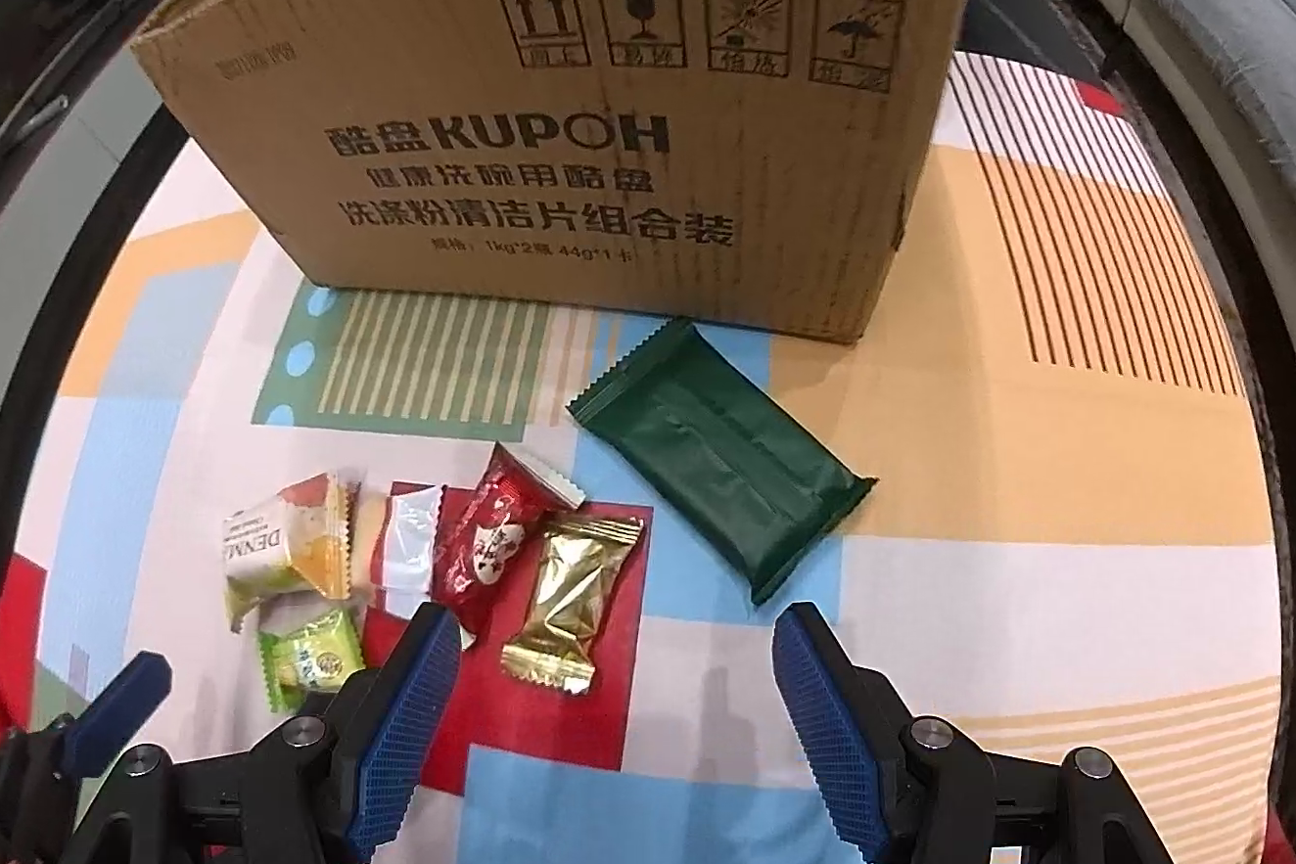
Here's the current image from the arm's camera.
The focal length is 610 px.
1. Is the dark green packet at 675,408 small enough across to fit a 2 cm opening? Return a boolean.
False
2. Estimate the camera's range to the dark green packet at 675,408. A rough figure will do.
19 cm
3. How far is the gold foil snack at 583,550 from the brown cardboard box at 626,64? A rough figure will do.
14 cm
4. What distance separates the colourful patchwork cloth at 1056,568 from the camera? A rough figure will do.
16 cm
